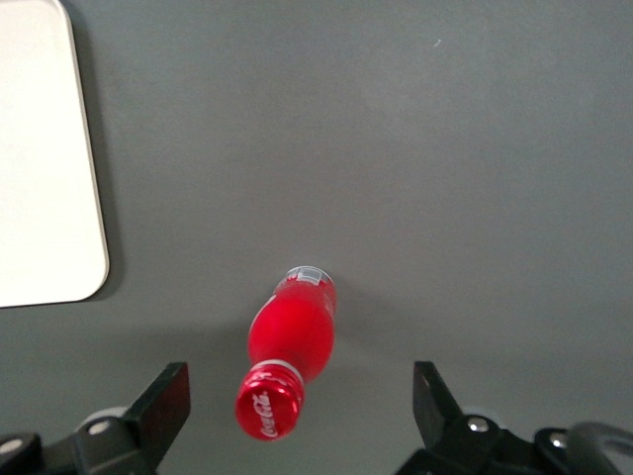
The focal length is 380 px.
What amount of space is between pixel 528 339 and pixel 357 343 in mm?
154

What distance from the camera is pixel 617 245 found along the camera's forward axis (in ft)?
1.077

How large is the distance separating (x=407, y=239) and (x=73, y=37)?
336 millimetres

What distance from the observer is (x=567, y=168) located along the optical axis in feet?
1.057

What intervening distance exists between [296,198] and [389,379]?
185mm

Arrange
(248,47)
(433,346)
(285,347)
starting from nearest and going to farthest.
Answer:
(285,347)
(248,47)
(433,346)

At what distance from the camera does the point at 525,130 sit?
32.0 cm

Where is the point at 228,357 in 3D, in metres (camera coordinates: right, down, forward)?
(-0.085, 0.111, 0.351)

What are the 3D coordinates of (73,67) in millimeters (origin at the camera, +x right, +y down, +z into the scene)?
(-211, -145, 321)

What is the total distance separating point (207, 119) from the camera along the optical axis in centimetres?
32.7

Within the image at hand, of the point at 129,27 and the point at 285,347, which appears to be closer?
the point at 285,347

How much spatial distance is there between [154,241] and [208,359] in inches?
4.67

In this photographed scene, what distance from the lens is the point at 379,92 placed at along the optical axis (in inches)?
12.60

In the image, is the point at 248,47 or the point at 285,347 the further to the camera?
the point at 248,47

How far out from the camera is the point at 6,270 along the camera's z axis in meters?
0.346

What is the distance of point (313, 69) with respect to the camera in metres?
0.320

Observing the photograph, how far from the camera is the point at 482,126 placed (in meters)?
0.321

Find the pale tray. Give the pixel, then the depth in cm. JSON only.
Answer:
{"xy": [49, 178], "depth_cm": 33.6}
